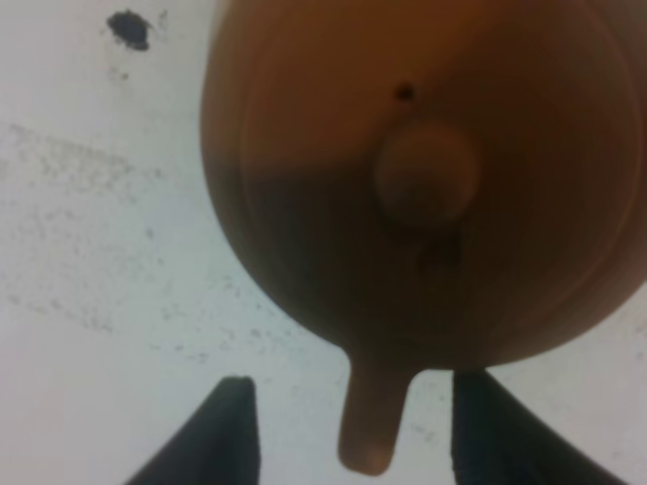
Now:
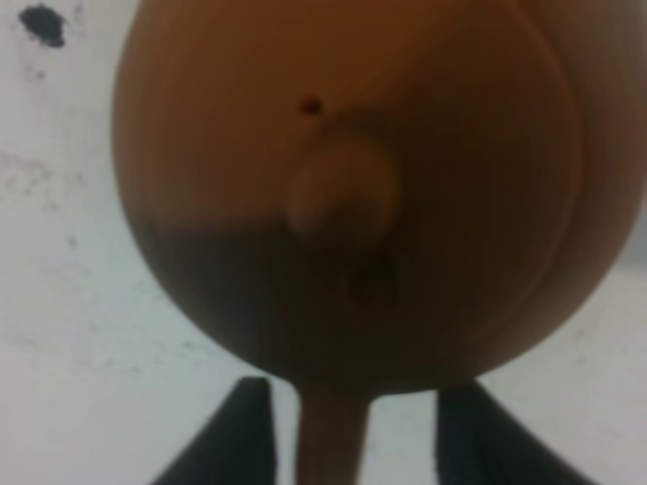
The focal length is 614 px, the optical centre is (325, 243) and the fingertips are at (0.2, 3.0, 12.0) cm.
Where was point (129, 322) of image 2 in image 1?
[200, 310]
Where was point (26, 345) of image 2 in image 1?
[101, 328]
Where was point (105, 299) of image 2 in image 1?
[178, 288]
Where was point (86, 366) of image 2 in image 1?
[157, 350]
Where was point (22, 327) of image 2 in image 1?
[98, 312]
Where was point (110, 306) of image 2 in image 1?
[182, 295]
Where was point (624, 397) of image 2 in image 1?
out of view
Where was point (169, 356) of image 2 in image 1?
[237, 342]
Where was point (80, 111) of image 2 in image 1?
[162, 112]
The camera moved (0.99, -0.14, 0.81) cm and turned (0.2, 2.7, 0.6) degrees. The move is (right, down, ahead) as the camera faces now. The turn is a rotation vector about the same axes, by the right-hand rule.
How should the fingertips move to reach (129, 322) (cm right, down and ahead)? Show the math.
Same point in image 1: (200, 310)
Lens distortion: small
Corrected for the turn = (200, 310) rotated by (-0.2, -2.7, -0.6) degrees = (170, 314)
Parallax in x = 170 − 129 = 41 px
Pixels from centre = 170 − 325 = -155 px
Depth = (focal length × move right − pixels from centre × move ahead) / parallax = (614 × 0.99 − (-155) × 0.81) / 41 = (607.86 − (-125.55)) / 41 = 733.41 / 41 = 17.9 cm
Right of the camera = (x − centre x) × depth / focal length = (129 − 325) × 17.9 / 614 = -5.7 cm
Down from the camera = (y − centre y) × depth / focal length = (322 − 243) × 17.9 / 614 = 2.3 cm
Offset = (right, down, depth) − fingertips = (-5.7, 2.3, 17.9) − (0.2, 3.0, 12.0) = (-5.9, -0.7, 5.9) cm
Would the fingertips close on that exact spot? no
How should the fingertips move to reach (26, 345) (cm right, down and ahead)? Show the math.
Same point in image 1: (101, 328)
Lens distortion: small
Corrected for the turn = (101, 328) rotated by (-0.2, -2.7, -0.6) degrees = (68, 334)
Parallax in x = 68 − 26 = 42 px
Pixels from centre = 68 − 325 = -257 px
Depth = (focal length × move right − pixels from centre × move ahead) / parallax = (614 × 0.99 − (-257) × 0.81) / 42 = (607.86 − (-208.17)) / 42 = 816.03 / 42 = 19.4 cm
Right of the camera = (x − centre x) × depth / focal length = (26 − 325) × 19.4 / 614 = -9.4 cm
Down from the camera = (y − centre y) × depth / focal length = (345 − 243) × 19.4 / 614 = 3.2 cm
Offset = (right, down, depth) − fingertips = (-9.4, 3.2, 19.4) − (0.2, 3.0, 12.0) = (-9.6, 0.2, 7.4) cm
Would the fingertips close on that exact spot? no
